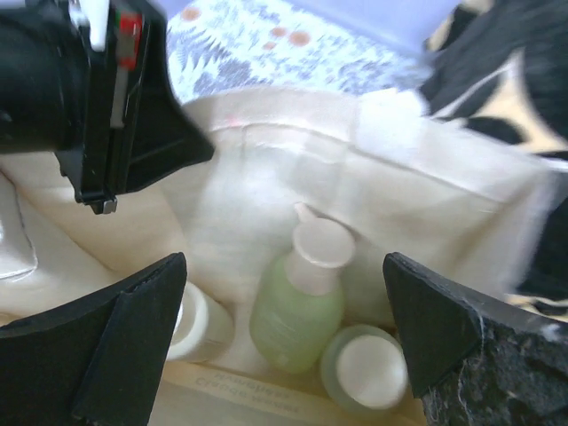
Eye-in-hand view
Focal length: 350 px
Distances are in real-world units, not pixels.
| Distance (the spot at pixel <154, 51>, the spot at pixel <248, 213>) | 17.3 centimetres |
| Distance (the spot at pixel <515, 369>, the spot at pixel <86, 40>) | 16.1 centimetres |
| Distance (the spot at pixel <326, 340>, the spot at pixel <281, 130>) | 18.6 centimetres |
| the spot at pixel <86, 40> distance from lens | 12.6 centimetres |
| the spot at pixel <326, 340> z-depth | 30.6 centimetres |
